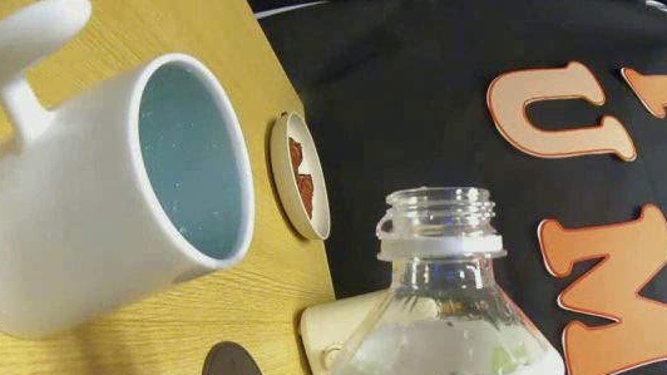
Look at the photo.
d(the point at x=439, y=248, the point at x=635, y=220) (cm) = 73.6
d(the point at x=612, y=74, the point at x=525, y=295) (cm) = 66.0
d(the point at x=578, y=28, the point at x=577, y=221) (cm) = 63.4
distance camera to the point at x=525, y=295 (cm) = 58.9
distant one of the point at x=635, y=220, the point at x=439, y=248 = point at x=635, y=220
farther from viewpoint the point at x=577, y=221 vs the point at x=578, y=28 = point at x=578, y=28
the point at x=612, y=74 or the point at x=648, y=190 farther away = point at x=612, y=74
